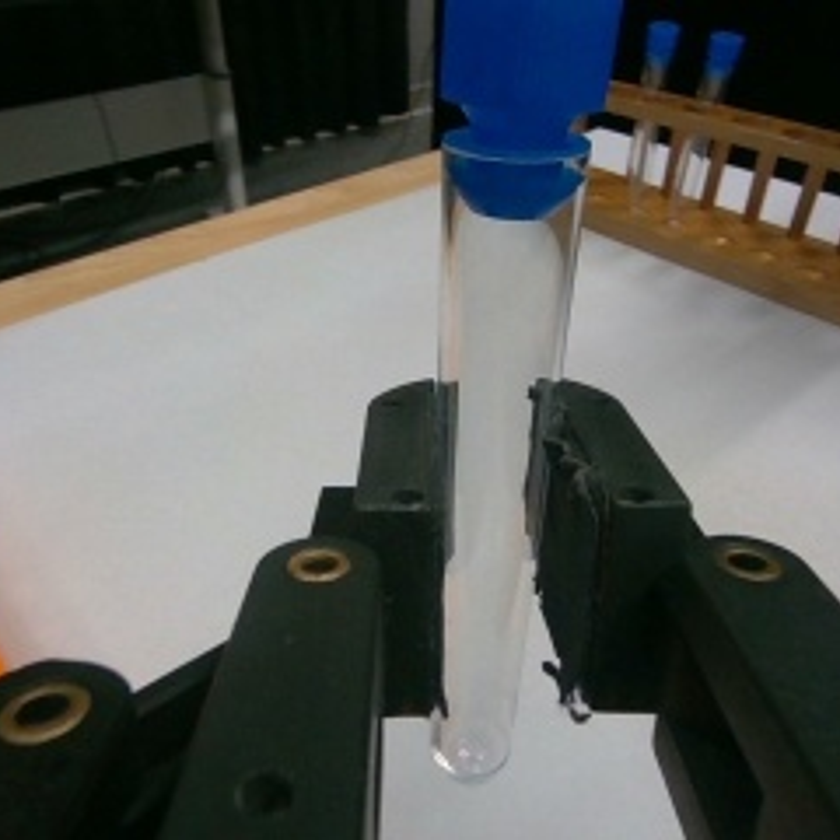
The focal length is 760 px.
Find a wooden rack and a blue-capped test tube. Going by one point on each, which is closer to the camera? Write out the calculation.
Wooden rack: at (827, 278), depth ≈ 42.3 cm
Blue-capped test tube: at (526, 50), depth ≈ 5.9 cm
Compare the depths: 5.9 < 42.3
Closer: blue-capped test tube
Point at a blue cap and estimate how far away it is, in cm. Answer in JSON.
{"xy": [729, 43], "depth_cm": 40.3}
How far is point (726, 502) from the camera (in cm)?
30.1
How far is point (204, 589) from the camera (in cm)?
26.4
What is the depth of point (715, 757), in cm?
7.0
